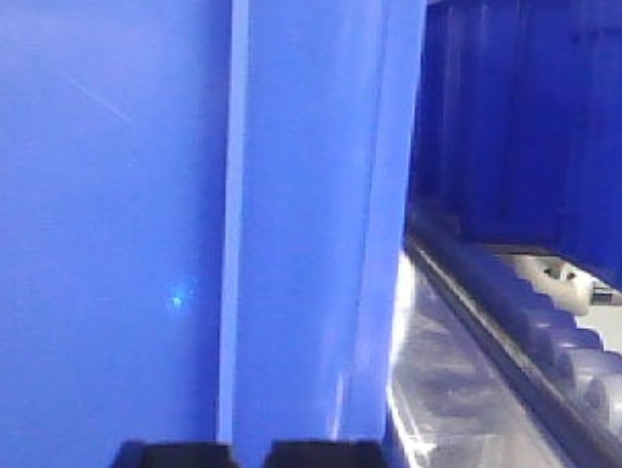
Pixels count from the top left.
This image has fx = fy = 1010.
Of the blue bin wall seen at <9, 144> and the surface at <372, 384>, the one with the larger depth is the surface at <372, 384>.
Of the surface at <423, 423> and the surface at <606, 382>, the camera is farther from the surface at <606, 382>.
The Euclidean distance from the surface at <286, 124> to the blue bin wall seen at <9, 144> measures 5.3 centimetres.
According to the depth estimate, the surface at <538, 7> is 62.9 centimetres from the camera.
